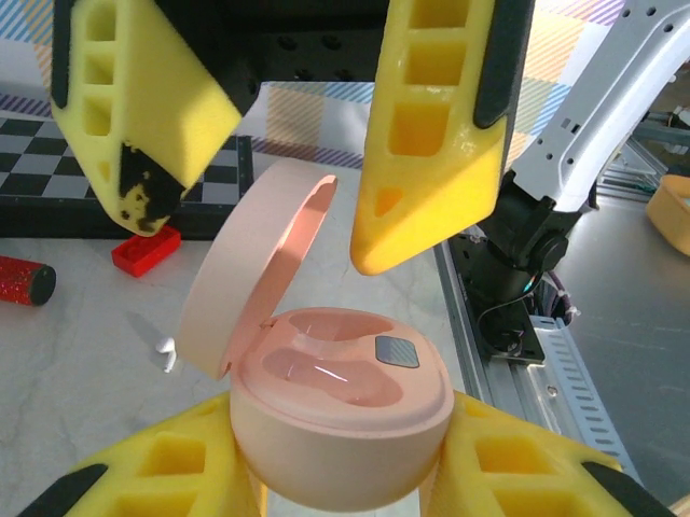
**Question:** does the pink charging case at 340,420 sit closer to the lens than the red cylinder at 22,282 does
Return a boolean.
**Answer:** True

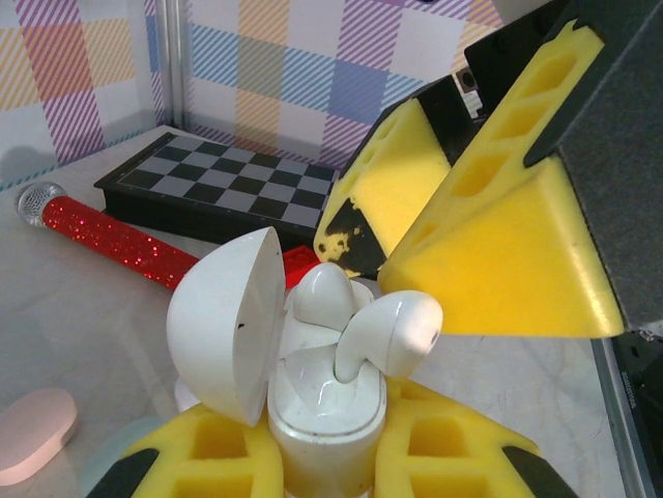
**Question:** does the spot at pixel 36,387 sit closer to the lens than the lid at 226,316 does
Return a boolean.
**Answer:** False

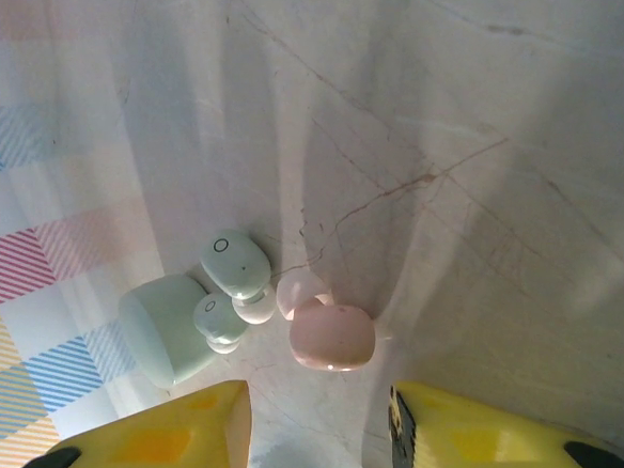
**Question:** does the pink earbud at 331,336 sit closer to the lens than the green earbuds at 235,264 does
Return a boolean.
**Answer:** True

